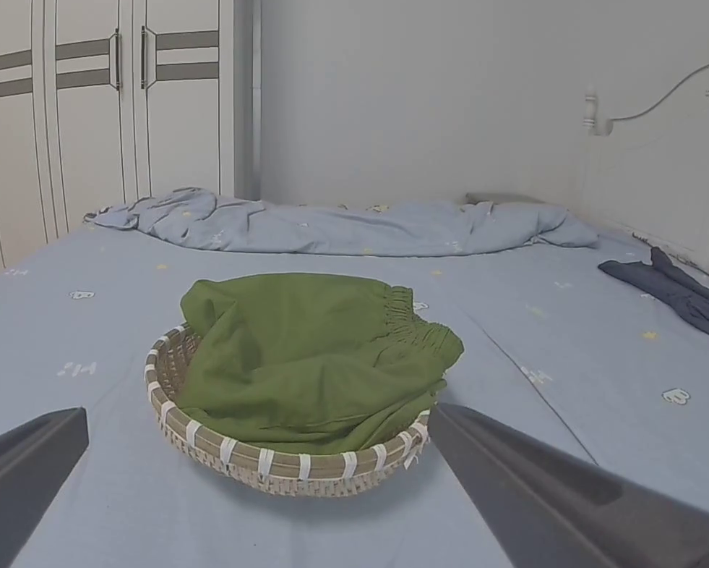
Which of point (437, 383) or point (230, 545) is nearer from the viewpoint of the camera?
point (230, 545)

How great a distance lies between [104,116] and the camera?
1.125 metres

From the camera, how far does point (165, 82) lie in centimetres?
113.3

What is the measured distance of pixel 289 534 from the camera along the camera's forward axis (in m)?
0.275

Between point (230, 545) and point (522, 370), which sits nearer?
point (230, 545)

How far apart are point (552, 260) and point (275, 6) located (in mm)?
1644

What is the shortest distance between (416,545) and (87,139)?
159.6cm

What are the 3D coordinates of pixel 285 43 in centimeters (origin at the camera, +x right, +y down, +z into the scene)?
(-29.3, -118.1, 158.9)

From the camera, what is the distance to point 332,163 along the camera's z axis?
1.895 metres

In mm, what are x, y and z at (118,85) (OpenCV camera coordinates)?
(-868, -754, 1088)

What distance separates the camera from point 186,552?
238 millimetres

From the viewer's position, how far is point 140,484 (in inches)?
11.04

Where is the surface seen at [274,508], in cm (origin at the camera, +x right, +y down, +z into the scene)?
(-5.9, 19.5, 29.5)

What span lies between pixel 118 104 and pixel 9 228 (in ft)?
2.697

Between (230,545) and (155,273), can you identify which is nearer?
(230,545)

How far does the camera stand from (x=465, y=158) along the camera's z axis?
2.018 meters

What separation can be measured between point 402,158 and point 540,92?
957 millimetres

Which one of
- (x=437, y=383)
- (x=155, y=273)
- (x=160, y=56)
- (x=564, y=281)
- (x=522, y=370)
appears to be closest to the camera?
(x=437, y=383)

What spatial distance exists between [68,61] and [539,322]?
1.728 meters

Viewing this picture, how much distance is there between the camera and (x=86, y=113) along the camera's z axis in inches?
43.26

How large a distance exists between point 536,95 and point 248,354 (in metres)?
2.309

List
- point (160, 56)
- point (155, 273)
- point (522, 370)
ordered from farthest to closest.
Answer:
point (160, 56) > point (155, 273) > point (522, 370)

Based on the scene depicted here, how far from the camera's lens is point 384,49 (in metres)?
1.701
